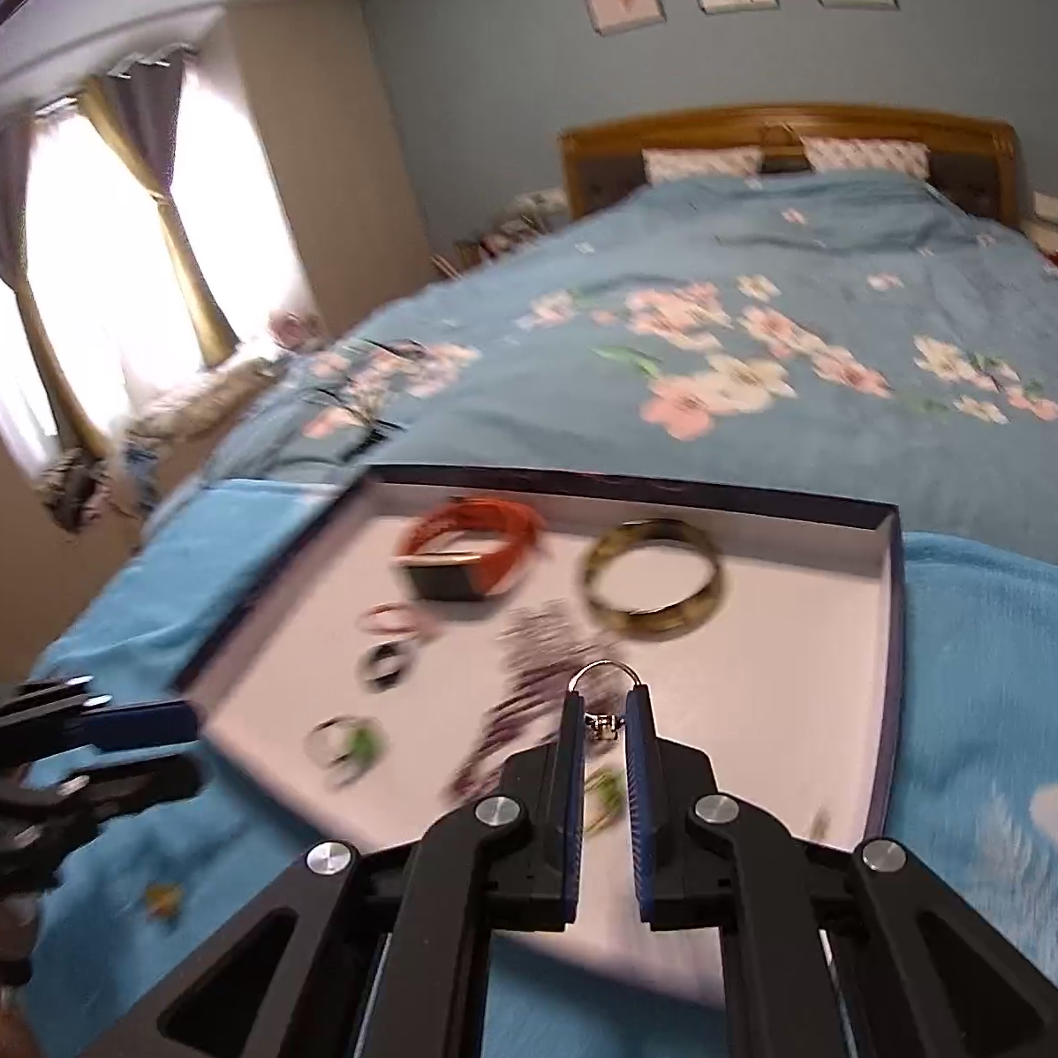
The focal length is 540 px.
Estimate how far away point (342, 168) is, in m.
1.798
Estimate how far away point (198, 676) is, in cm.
21.8
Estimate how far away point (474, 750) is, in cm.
18.9
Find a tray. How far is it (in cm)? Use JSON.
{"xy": [786, 686], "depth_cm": 18.4}
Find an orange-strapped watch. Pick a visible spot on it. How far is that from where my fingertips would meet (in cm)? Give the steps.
Where the fingertips would meet: pixel (605, 724), depth ≈ 12.9 cm
Orange-strapped watch: pixel (443, 574), depth ≈ 23.6 cm
Ahead = object depth − fingertip depth = 23.6 − 12.9 = 10.7 cm
Right of the fingertips ≈ -7.1 cm
Down from the fingertips ≈ -3.7 cm
Straight-line distance = √(ahead² + right² + down²) = √(10.7² + (-7.1)² + (-3.7)²) = 13.4 cm
